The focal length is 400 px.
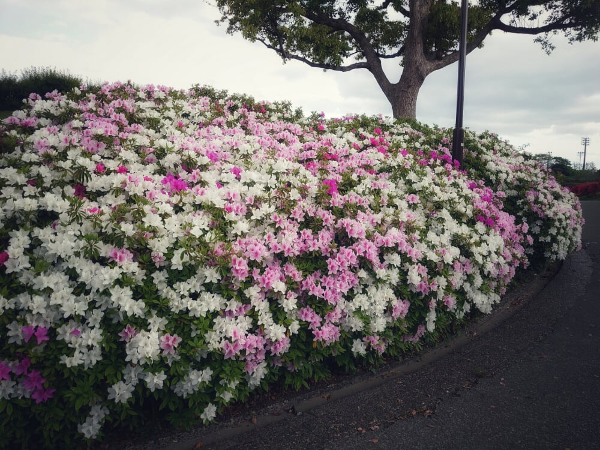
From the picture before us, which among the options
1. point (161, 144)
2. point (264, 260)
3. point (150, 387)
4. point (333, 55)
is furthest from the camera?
point (333, 55)

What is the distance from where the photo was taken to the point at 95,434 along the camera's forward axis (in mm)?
2834

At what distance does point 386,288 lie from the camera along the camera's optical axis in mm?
3906

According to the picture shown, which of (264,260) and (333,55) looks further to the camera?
(333,55)

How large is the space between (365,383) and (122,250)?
252 cm

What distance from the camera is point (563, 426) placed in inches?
125

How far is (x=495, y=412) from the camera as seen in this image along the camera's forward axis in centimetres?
338

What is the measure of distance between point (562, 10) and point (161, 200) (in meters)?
18.2

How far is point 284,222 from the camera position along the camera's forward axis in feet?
12.3

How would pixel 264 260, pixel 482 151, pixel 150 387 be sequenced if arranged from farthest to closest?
pixel 482 151 → pixel 264 260 → pixel 150 387

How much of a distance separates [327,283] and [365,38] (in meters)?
14.9

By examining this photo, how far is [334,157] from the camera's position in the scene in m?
5.71

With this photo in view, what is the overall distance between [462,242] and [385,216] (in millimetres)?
1221

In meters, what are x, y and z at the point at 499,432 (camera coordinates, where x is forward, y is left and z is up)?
(3.12, -1.54, -1.60)

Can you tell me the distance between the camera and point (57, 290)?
2.84m

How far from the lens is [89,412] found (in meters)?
2.89

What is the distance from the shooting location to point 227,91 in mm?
8320

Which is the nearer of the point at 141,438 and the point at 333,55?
the point at 141,438

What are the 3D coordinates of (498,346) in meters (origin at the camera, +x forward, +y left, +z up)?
(4.63, -2.28, -1.39)

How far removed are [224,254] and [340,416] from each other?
1660mm

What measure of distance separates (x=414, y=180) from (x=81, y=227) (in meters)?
4.07

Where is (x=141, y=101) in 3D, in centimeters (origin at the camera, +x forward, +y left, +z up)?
(660, 258, 201)
